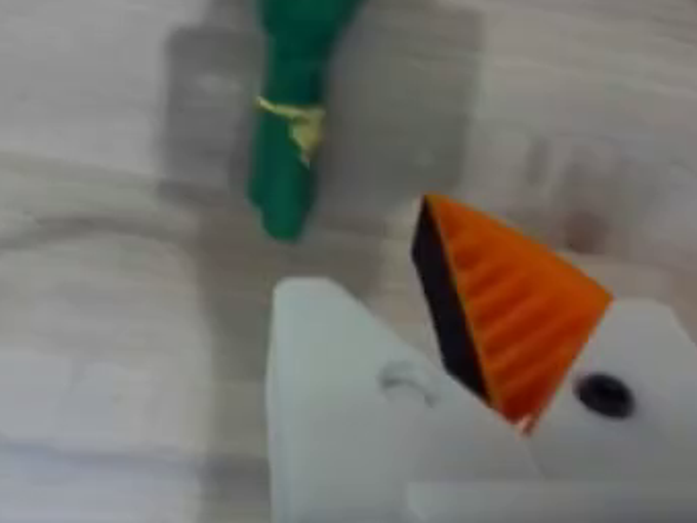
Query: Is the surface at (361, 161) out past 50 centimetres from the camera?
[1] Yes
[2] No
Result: 2
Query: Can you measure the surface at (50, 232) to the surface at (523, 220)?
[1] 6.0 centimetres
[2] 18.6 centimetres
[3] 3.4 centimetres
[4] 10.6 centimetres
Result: 2
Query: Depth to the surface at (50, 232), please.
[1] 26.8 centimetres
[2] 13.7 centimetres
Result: 1
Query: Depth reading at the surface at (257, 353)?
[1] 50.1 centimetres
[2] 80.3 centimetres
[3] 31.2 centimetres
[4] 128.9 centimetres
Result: 3
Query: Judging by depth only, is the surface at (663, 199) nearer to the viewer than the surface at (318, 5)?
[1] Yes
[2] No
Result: 2
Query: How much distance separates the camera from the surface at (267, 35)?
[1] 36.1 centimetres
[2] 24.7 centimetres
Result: 2
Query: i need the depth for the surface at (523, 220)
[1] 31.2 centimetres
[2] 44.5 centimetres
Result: 1
